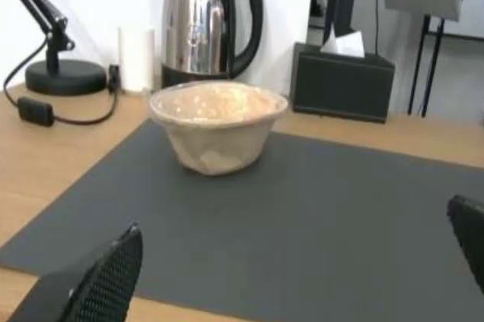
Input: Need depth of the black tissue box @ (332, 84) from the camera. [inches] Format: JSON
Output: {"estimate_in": 29.8}
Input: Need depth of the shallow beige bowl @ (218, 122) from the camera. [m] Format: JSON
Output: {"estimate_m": 0.422}
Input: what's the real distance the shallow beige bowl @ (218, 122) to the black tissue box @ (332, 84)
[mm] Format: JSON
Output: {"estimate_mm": 400}
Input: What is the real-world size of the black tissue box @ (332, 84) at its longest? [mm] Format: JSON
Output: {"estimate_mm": 205}
